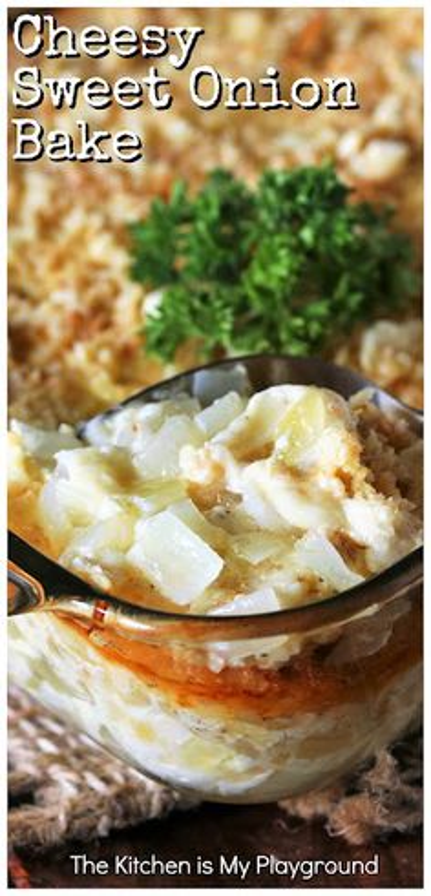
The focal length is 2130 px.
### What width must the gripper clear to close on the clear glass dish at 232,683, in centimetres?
9.6 centimetres

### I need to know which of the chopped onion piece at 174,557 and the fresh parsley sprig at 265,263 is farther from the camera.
the fresh parsley sprig

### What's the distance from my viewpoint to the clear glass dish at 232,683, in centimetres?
46.7 centimetres

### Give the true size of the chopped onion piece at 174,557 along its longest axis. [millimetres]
21 millimetres

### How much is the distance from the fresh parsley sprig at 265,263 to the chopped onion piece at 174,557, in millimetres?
149 millimetres

